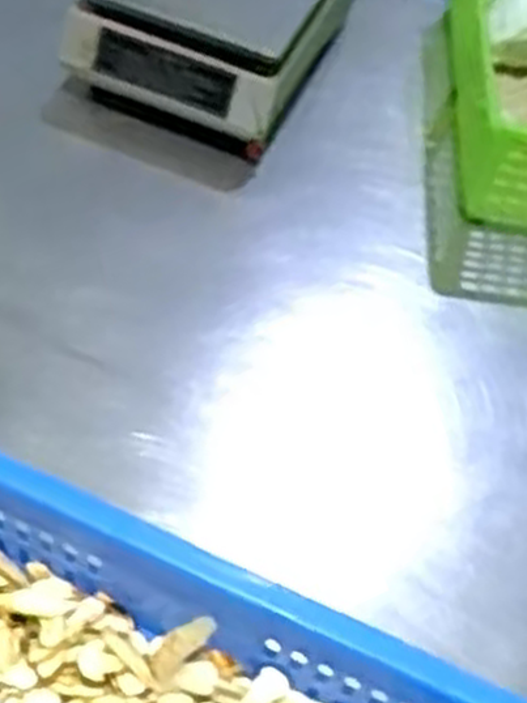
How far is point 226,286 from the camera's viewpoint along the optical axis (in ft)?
2.67

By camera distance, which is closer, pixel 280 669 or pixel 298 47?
pixel 280 669

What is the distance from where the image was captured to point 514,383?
2.657 feet

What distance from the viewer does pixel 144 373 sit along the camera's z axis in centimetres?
75.5

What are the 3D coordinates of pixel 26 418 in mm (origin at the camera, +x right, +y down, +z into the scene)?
(-164, 46, 706)

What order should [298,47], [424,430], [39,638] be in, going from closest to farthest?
[39,638]
[424,430]
[298,47]

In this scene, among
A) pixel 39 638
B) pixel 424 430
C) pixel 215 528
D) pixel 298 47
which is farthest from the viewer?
pixel 298 47

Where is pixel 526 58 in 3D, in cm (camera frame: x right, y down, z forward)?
(22.8, -25.6, 97.4)

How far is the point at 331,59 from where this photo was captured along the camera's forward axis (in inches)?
38.86

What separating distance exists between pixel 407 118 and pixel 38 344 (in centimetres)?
41.6

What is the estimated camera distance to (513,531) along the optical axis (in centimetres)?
72.9

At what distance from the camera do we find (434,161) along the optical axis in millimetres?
941

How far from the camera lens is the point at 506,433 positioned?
784 mm

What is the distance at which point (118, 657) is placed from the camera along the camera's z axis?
58.2 cm

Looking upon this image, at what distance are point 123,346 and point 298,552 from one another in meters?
0.20

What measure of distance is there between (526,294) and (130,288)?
12.45 inches

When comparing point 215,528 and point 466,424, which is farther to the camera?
point 466,424

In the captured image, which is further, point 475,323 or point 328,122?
point 328,122

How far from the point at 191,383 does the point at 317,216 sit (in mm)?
194

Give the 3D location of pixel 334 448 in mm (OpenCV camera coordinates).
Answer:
(50, 70, 745)

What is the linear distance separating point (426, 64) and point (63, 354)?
0.48 metres

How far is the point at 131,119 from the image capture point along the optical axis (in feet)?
2.91

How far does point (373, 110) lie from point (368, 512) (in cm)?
40.4
